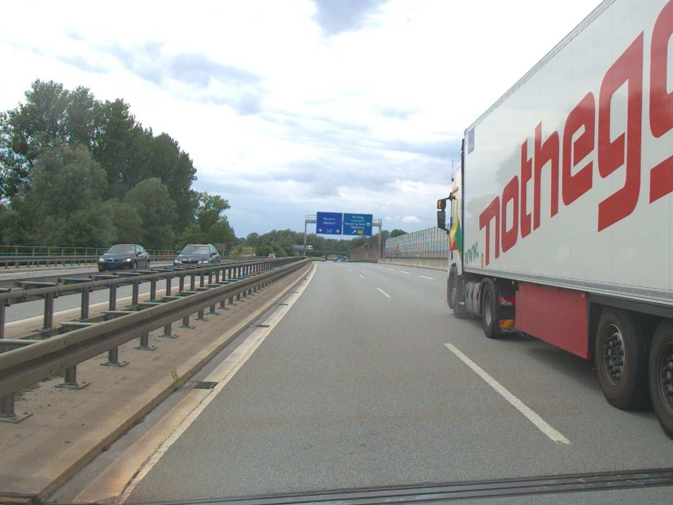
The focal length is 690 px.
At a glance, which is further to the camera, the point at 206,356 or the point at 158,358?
the point at 206,356

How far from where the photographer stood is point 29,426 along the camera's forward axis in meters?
5.69

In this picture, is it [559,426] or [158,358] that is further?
[158,358]

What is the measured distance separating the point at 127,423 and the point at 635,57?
5532mm

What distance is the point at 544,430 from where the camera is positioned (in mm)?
6022

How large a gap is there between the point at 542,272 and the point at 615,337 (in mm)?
2278

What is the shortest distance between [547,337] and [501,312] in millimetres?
2583

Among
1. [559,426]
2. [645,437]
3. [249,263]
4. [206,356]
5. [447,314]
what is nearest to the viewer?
[645,437]

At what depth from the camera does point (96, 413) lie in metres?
6.26

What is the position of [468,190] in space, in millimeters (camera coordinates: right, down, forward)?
(2900, -1295, 15181)

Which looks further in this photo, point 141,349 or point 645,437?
point 141,349

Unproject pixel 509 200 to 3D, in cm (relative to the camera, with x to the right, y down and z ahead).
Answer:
(273, -78, 1084)

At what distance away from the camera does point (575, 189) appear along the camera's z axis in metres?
7.91

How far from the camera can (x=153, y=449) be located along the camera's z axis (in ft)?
18.2

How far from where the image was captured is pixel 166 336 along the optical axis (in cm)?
1104

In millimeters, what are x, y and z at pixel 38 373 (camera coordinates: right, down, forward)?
(-2284, 886, 5389)

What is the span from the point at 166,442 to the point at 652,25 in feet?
17.6

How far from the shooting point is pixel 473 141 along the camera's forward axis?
1427cm

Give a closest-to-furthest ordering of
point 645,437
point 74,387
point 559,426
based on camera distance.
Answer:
point 645,437
point 559,426
point 74,387

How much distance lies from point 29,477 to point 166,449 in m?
1.16

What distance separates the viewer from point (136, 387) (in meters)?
7.42

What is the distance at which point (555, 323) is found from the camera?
8879 millimetres

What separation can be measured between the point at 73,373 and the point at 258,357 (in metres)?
3.78
